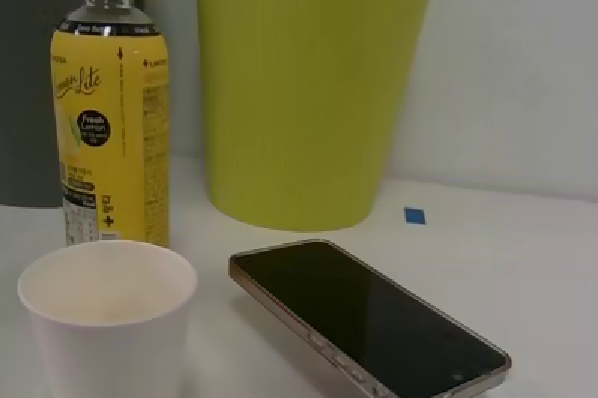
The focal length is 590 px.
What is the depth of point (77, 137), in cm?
31.8
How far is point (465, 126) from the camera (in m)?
0.618
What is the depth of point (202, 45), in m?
0.474
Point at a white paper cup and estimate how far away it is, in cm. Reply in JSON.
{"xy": [110, 337], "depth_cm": 21.8}
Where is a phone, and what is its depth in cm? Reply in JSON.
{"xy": [403, 355], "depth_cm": 29.0}
